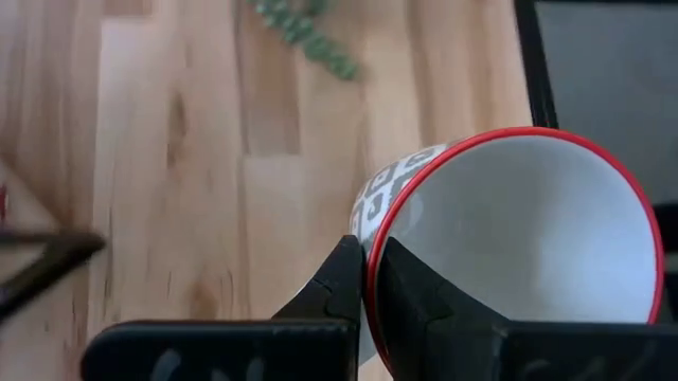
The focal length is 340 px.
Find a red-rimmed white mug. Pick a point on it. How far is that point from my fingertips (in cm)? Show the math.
Where the fingertips would meet: pixel (373, 253), depth: about 11.0 cm
Red-rimmed white mug: pixel (514, 205), depth: about 12.0 cm
Ahead = object depth - fingertip depth = 12.0 - 11.0 = 1.0 cm
Right of the fingertips: about 5.0 cm
Down from the fingertips: about -1.5 cm
Distance = sqrt(ahead^2 + right^2 + down^2) = sqrt(1.0^2 + 5.0^2 + (-1.5)^2) = 5.3 cm
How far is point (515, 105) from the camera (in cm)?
26.9
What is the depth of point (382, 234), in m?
0.09
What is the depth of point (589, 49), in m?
0.30
